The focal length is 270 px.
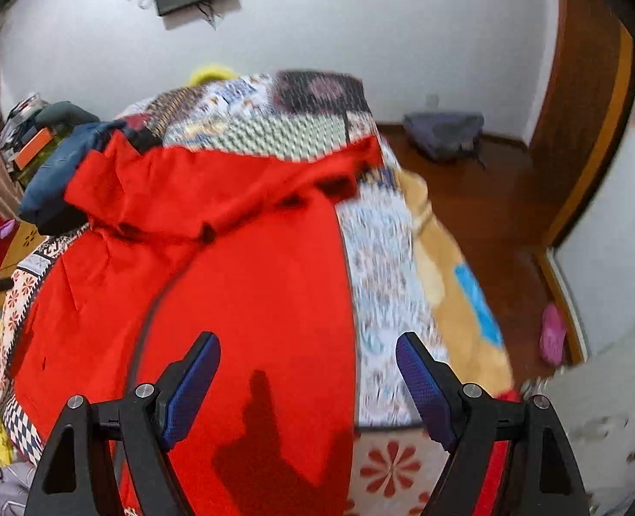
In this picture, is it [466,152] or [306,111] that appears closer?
[306,111]

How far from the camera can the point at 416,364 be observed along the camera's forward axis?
8.9 cm

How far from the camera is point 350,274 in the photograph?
0.699 feet

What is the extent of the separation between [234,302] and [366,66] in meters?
1.443

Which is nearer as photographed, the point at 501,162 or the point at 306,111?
the point at 306,111

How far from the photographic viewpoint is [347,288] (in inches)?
7.68

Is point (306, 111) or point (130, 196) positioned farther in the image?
point (306, 111)

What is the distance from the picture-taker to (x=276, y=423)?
0.134 meters

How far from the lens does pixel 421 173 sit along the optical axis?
119.9cm

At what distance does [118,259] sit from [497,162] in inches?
71.43

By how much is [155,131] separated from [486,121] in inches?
72.14

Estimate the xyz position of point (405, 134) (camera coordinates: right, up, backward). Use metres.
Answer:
(0.536, 0.747, -1.422)

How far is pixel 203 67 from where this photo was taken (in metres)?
1.043

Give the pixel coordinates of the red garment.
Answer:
(237, 285)

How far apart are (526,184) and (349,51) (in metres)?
1.250

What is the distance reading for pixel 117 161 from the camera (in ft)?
1.079

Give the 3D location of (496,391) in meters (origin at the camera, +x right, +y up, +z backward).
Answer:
(0.160, -0.115, -0.173)

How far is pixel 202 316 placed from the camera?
18.1 centimetres
